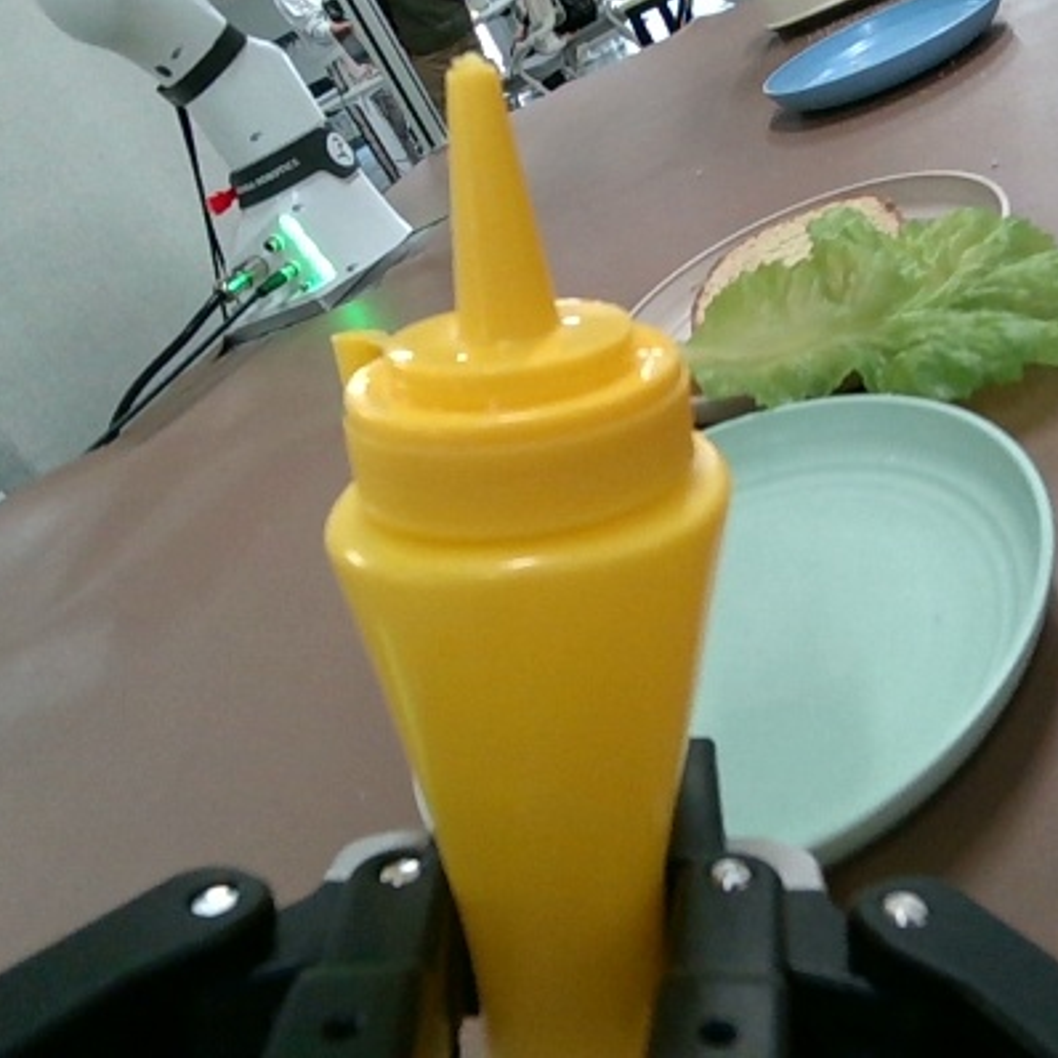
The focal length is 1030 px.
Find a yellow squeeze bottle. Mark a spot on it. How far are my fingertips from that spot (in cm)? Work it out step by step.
Where the fingertips would meet: pixel (600, 799), depth ≈ 16.4 cm
Yellow squeeze bottle: pixel (522, 538), depth ≈ 9.8 cm
Forward = object depth - fingertip depth = 9.8 - 16.4 = -6.6 cm
Right of the fingertips ≈ -0.3 cm
Down from the fingertips ≈ -4.9 cm
Total distance = √(forward² + right² + down²) = √((-6.6)² + (-0.3)² + (-4.9)²) = 8.2 cm
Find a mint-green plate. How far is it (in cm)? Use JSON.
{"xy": [883, 580], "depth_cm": 31.1}
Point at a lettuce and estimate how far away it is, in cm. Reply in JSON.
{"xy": [966, 299], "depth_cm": 38.7}
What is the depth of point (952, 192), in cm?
49.9
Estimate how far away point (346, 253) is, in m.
1.047
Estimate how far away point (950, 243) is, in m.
0.412
